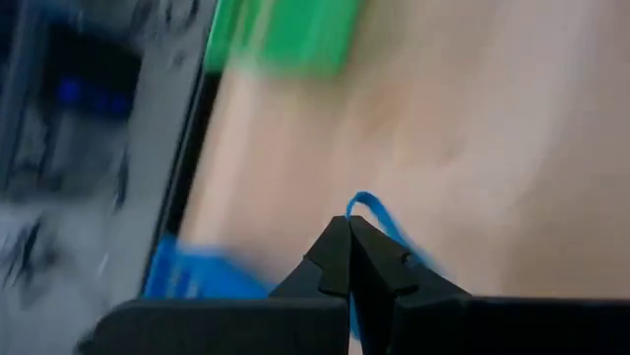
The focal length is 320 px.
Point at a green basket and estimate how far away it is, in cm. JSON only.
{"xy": [285, 35], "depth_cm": 29.5}
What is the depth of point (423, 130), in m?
0.221
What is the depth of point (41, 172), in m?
2.595
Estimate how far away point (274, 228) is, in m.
0.285
